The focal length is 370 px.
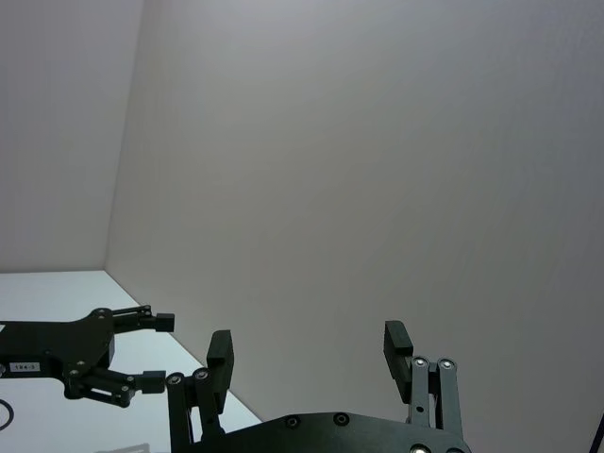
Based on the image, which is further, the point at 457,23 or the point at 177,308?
the point at 177,308

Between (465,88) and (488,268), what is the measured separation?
0.554 feet

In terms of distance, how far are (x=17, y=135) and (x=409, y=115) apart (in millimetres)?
812

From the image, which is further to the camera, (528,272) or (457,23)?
(457,23)

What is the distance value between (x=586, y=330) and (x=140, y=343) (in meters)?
0.638

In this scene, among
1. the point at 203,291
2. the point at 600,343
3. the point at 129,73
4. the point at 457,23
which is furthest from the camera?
the point at 129,73

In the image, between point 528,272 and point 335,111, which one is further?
point 335,111

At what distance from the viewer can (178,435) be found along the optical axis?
0.114 m

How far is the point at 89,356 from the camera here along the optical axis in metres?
0.300

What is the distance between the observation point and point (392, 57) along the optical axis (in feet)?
1.324

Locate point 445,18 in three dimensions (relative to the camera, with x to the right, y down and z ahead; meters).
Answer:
(0.144, -0.205, 0.362)

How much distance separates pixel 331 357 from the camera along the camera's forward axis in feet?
1.461

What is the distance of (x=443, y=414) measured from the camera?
0.118 meters

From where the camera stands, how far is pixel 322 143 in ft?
1.538

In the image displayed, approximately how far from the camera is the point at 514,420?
309 millimetres

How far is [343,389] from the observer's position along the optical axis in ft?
1.416

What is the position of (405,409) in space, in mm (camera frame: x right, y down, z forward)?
(108, 187, 378)

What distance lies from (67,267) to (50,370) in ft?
2.440

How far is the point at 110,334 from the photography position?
1.088 feet

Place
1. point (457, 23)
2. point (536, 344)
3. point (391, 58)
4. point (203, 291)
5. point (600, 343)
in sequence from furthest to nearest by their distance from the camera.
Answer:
point (203, 291)
point (391, 58)
point (457, 23)
point (536, 344)
point (600, 343)

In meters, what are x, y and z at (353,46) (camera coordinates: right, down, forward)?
(0.064, -0.215, 0.441)

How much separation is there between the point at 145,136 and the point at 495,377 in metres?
0.808

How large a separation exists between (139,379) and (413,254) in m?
0.275
